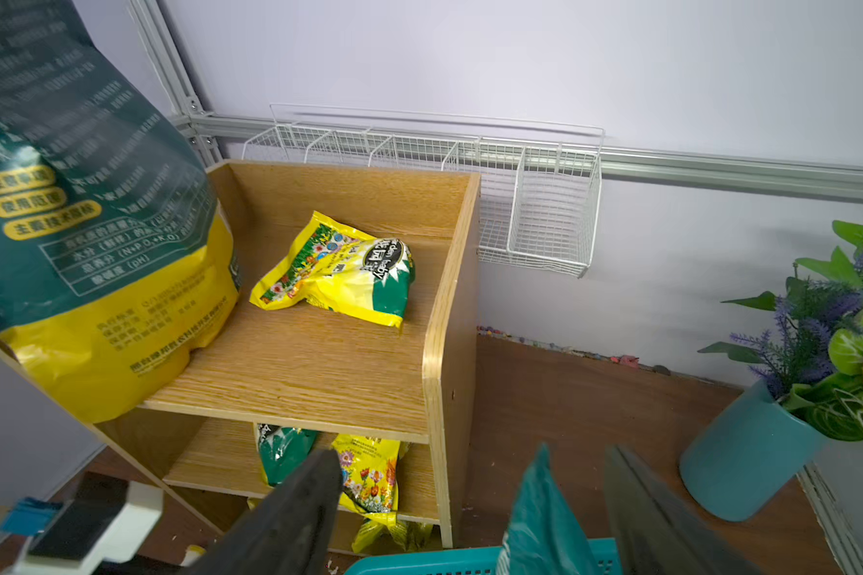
**Question:** Q: lateral offset of the basket seen at (462, 566) from the end effector's fingertips. Measure in centimetres. Format: JSON Positive means right.
**Answer:** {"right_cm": -0.5}

**Question:** what's the side-to-side gap from the fingers to the yellow fertilizer bag seen at (119, 284)
Measure in centimetres. Format: JSON Positive means right.
**Answer:** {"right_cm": -22.4}

**Question:** In the direction the gripper is pointing, how far off is the basket seen at (462, 566) (centimetres)? Format: JSON
**Answer:** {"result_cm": 12.6}

